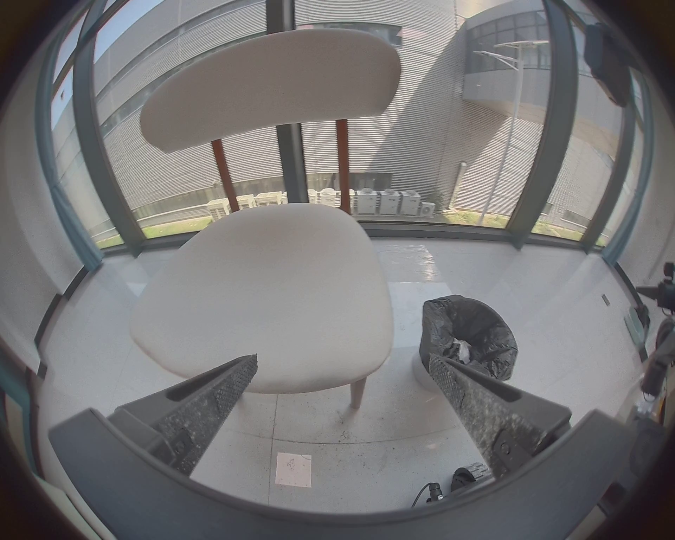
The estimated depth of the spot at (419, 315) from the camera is six hundred fifty-three millimetres.
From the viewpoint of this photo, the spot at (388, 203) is nine hundred twenty-seven millimetres away.
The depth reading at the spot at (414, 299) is six hundred ninety-eight millimetres.
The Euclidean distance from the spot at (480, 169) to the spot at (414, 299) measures eight hundred twenty-seven millimetres.
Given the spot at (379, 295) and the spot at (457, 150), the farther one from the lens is the spot at (457, 150).
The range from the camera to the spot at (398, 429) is three hundred ninety-five millimetres.
